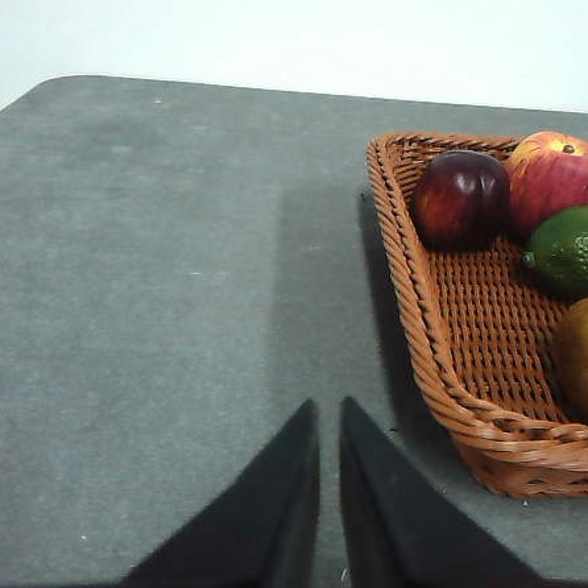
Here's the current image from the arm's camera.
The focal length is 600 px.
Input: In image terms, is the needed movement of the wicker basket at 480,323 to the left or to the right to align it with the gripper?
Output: Left.
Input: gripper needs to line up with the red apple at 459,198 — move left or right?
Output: Right.
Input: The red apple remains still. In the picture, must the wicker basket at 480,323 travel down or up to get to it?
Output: Up.
